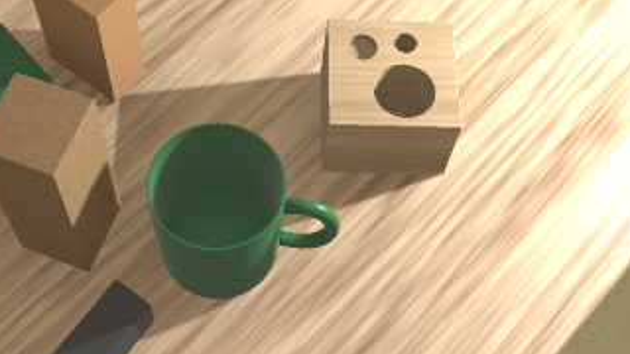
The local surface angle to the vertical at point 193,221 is 90°.
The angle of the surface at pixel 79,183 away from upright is 0°.
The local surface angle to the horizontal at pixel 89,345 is 0°.
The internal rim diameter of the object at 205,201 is 3 inches.
